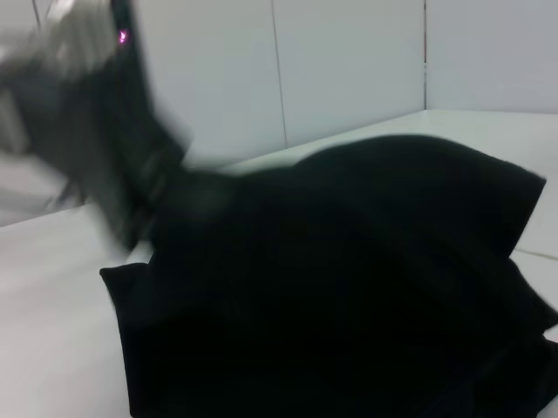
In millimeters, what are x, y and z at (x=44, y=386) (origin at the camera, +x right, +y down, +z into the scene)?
(-158, 116, 350)

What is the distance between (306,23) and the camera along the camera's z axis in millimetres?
968

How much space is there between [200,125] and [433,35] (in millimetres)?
577

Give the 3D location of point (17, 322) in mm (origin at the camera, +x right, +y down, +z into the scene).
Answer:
(-222, 93, 443)

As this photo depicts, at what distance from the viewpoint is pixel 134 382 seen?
0.33 meters

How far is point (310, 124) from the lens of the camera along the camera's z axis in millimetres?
1030

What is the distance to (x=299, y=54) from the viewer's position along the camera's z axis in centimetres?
97.6

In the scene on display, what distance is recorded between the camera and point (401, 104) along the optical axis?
3.844 feet

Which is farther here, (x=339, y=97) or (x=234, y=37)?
(x=339, y=97)

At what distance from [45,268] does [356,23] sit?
755mm

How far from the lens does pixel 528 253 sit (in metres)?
0.46

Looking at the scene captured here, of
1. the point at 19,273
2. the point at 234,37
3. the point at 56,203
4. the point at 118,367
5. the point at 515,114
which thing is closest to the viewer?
the point at 118,367

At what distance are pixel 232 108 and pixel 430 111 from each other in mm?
505

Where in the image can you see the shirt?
[350,288]

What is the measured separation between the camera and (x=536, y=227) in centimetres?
51.3

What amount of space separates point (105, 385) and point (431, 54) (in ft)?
3.38

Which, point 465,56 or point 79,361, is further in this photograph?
point 465,56

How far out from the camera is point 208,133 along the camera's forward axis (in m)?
0.90
